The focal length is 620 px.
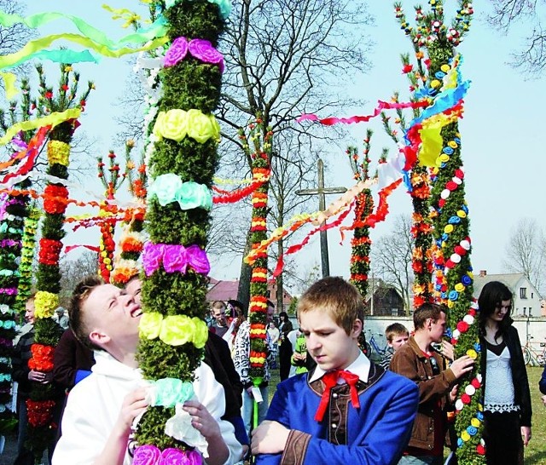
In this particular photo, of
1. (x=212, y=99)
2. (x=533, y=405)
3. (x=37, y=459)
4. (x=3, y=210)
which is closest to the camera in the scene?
(x=212, y=99)

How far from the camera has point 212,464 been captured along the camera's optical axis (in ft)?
8.50

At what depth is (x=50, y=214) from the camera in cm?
775

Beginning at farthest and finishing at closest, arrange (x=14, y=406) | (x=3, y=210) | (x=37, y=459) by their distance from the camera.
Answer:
1. (x=14, y=406)
2. (x=3, y=210)
3. (x=37, y=459)

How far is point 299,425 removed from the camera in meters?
2.54

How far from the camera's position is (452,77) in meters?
5.11

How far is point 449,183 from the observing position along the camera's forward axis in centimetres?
629

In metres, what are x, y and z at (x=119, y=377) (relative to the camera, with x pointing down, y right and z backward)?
(0.62, -0.65, -2.63)

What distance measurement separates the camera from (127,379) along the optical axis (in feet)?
8.64

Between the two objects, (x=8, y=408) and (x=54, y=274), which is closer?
(x=54, y=274)

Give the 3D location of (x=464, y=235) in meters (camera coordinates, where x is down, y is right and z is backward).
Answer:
(0.03, 1.92, -6.20)

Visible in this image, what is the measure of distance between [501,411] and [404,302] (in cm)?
5062

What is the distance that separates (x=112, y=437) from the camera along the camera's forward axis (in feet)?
7.38

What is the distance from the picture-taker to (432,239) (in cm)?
1048

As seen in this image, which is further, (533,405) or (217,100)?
(533,405)

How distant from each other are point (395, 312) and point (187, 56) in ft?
239

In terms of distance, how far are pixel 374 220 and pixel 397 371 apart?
1284 millimetres

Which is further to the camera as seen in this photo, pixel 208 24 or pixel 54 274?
pixel 54 274

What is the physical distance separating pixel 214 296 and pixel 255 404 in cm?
6145

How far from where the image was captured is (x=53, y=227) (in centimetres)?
785

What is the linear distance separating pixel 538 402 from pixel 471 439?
36.3 feet

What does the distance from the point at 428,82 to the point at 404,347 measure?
3102mm

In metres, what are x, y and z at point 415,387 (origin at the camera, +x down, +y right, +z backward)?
(0.64, 0.59, -2.55)
